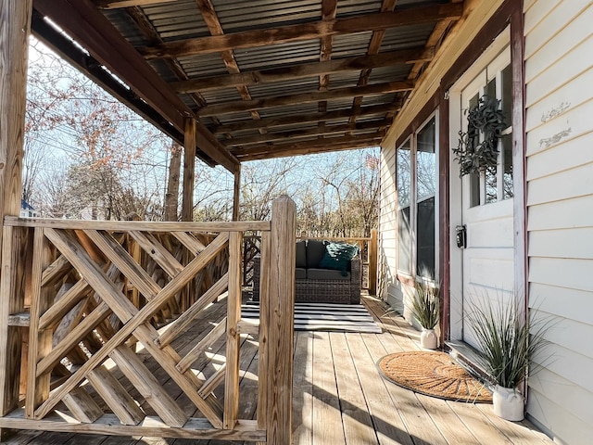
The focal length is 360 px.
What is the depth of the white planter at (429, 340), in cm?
299.6
